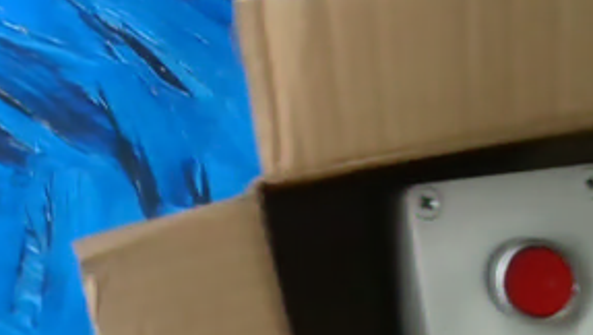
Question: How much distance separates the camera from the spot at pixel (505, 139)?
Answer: 288mm

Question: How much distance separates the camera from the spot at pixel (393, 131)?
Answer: 280mm

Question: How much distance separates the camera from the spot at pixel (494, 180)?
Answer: 340mm

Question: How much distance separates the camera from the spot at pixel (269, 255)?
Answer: 282mm

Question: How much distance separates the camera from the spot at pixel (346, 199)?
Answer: 422mm

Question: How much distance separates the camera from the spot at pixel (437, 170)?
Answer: 360mm

